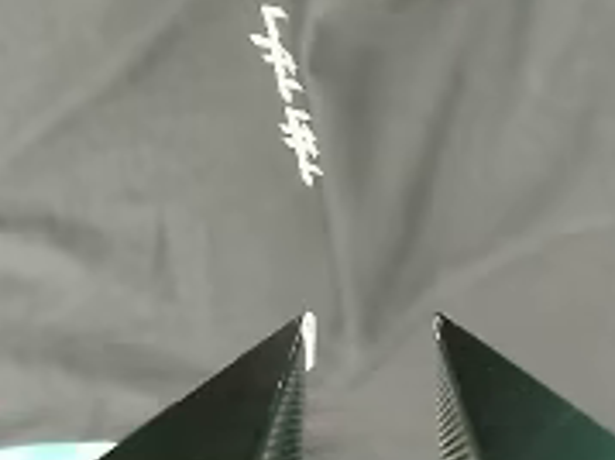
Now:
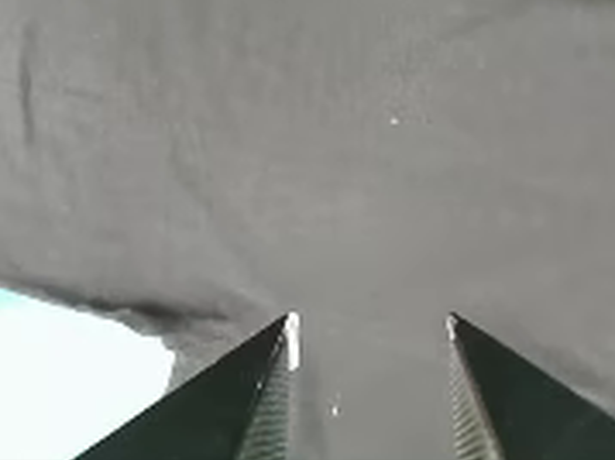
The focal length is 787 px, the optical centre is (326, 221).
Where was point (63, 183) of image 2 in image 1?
out of view
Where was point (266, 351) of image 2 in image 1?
on the gripper
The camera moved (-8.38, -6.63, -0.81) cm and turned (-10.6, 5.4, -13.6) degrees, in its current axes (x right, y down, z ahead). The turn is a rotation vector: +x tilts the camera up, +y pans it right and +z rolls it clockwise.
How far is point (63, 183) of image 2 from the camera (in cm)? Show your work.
Same point in image 1: out of view, so can't triangulate
Depth ≈ 43.4 cm
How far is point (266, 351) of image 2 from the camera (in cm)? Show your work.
Same point in image 1: it moves with the camera, so can't triangulate
Depth ≈ 14.6 cm
